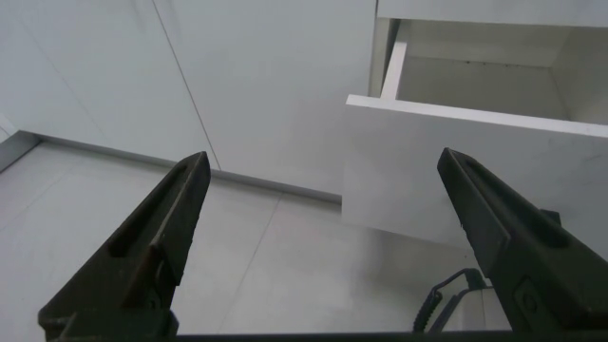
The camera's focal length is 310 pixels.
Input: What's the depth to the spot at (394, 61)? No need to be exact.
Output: The camera's distance to the spot at (394, 61) comes out to 0.42 m.
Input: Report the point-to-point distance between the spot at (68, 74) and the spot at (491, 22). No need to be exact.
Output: Taking depth into account, the spot at (68, 74) and the spot at (491, 22) are 0.88 m apart.
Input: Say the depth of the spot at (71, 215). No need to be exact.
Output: The spot at (71, 215) lies at roughly 0.91 m from the camera.
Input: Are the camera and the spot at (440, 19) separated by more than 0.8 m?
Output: No.
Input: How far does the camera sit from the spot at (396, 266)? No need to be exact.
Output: In camera coordinates, the spot at (396, 266) has a depth of 0.73 m.
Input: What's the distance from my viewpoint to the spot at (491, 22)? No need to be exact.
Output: Seen from the camera, the spot at (491, 22) lies at a depth of 0.41 m.
